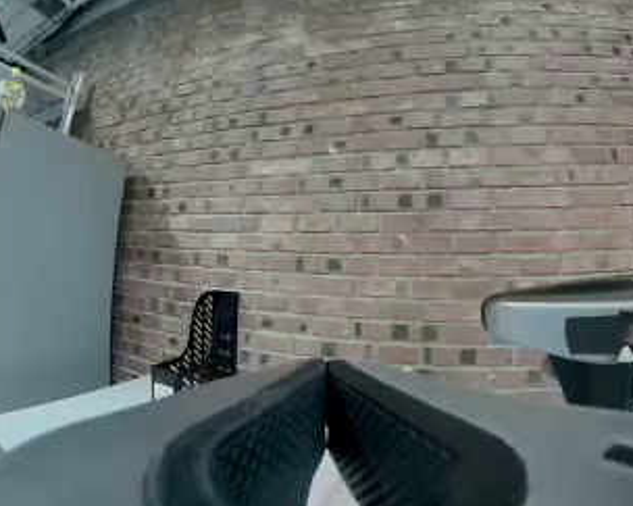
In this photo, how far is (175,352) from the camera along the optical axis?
101.1 cm

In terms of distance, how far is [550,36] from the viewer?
0.696 metres

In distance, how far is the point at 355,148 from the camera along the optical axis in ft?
2.842

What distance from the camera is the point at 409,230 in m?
0.817

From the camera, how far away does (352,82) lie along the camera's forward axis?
0.875 metres

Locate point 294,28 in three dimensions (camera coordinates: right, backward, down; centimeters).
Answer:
(-7.9, -94.4, -79.6)

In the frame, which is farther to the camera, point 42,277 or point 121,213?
point 121,213

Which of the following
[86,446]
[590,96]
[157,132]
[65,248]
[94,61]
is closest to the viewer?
[86,446]

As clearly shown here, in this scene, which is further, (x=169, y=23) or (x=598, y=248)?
(x=169, y=23)

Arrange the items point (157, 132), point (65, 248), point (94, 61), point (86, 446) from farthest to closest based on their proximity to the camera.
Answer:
point (94, 61) → point (157, 132) → point (65, 248) → point (86, 446)

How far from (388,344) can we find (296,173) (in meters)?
0.550

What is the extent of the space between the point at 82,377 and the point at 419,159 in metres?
1.270

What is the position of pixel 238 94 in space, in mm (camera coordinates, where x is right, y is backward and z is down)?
(-276, -992, -549)

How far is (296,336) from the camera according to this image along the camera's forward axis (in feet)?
2.930

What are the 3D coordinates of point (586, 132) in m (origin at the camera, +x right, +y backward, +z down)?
(0.758, -0.675, -0.314)

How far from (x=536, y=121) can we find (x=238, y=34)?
1.081 metres

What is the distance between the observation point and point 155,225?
106.4cm

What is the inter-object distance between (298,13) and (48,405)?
4.703 feet

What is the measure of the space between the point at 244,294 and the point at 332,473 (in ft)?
1.852

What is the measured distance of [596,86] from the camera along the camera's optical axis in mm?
659

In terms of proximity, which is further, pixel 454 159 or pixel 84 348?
pixel 84 348

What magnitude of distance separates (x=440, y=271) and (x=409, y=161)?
1.020 feet

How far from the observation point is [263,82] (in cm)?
96.6
